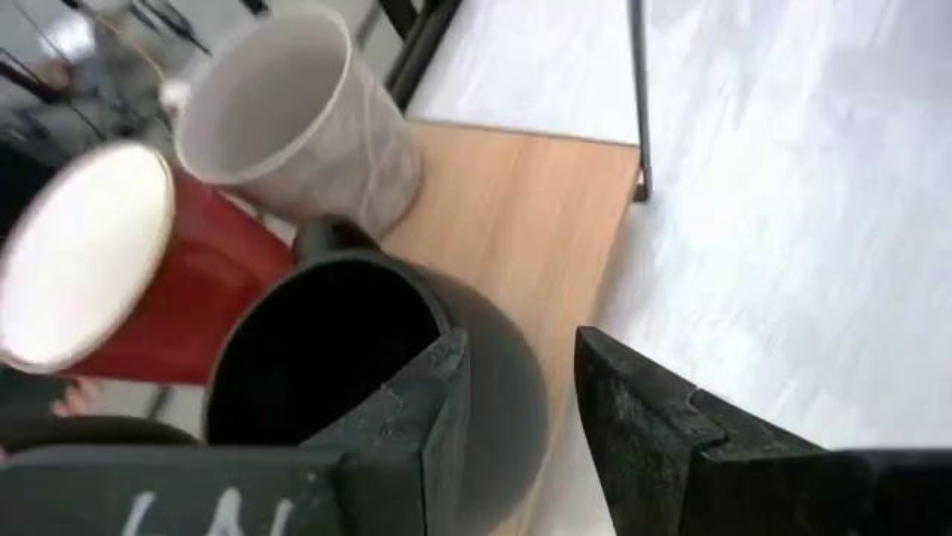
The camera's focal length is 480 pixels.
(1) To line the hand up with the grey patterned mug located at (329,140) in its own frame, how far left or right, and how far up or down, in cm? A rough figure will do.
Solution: To center the grey patterned mug located at (329,140) on the tool axis, the gripper moves 7 cm to the left and 4 cm up.
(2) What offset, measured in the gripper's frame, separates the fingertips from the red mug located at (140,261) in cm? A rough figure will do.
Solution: Roughly 12 cm to the left, 0 cm up and 6 cm forward.
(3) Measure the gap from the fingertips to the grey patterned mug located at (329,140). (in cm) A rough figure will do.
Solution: Looks like 14 cm.
